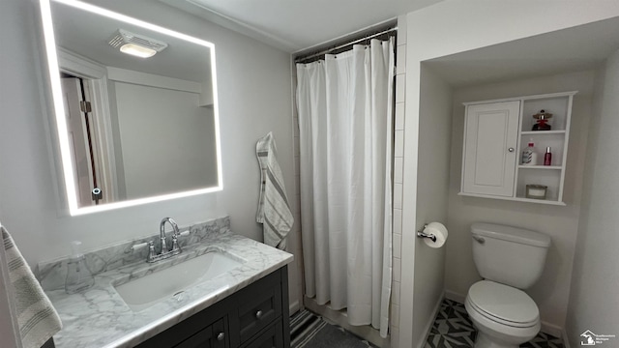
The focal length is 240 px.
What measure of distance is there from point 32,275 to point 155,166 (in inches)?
33.4

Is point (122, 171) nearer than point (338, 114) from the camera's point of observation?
Yes

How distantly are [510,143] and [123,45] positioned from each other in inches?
97.7

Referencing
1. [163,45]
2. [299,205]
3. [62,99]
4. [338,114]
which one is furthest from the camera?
[299,205]

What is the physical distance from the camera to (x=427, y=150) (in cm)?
161

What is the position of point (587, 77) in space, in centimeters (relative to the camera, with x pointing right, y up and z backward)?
(184, 64, -162)

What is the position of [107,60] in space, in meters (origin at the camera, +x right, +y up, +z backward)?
(-0.97, 0.54, -1.17)

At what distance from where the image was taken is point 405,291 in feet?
5.19

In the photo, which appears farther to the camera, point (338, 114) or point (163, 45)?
point (338, 114)

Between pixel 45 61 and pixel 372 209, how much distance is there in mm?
1784

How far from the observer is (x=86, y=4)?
1083mm

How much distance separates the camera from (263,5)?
133 cm

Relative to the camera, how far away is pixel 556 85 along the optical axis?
1.72 meters

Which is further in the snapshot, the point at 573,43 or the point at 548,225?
the point at 548,225

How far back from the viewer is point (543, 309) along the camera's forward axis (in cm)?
190

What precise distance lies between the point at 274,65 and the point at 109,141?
3.94 feet

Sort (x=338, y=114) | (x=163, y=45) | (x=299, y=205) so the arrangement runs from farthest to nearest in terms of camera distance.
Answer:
(x=299, y=205) > (x=338, y=114) > (x=163, y=45)

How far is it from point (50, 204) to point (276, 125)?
1.32m

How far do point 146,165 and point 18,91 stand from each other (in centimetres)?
51

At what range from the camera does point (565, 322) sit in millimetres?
1822

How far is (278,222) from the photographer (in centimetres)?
177

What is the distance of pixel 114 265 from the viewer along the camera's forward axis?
3.84 ft

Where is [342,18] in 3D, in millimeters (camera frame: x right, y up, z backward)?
(201, 934, -1469)
